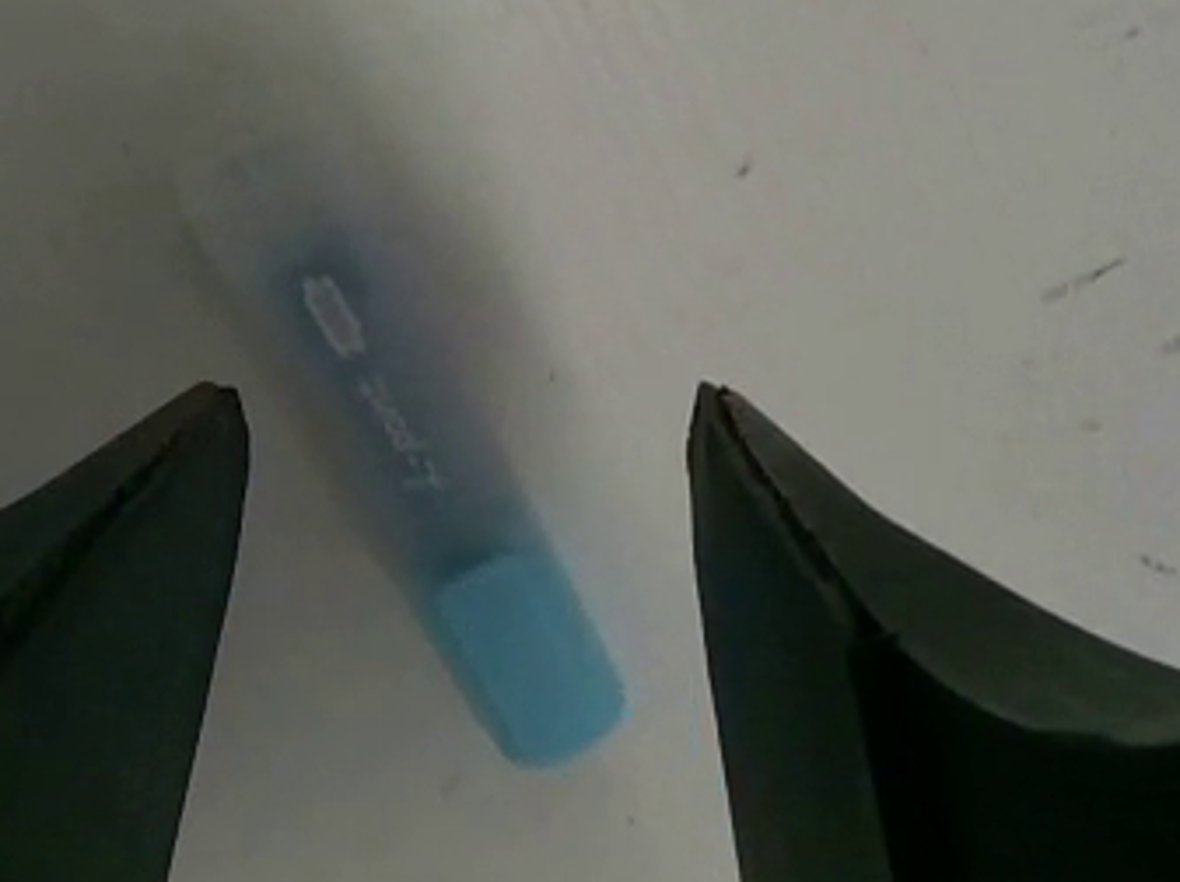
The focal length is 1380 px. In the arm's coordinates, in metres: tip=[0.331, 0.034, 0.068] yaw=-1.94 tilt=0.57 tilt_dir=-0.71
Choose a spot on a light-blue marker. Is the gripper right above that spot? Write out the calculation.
Light-blue marker: pixel (285, 215)
Going straight down, the gripper lands at: (398, 238)
Gap right in the picture ≈ -0.017 m
Gap up in the picture ≈ 0.004 m
Picture right, in the arm's axes = (cos(yaw), sin(yaw)) = (cos(-1.94), sin(-1.94)) = (-0.361, -0.933)
Picture up, in the arm's axes = (-sin(yaw), cos(yaw)) = (0.933, -0.361)
Move = gap right · picture right + gap up · picture up = -0.017 · (-0.361, -0.933) + 0.004 · (0.933, -0.361) = (0.010, 0.014) m
Target = tip + move = (0.331, 0.034) + (0.010, 0.014) = (0.341, 0.048) m
Distance to move = √(0.010² + 0.014²) = 0.017 m
Lined up (within 0.02 m)? 0.017 < 0.02, so yes
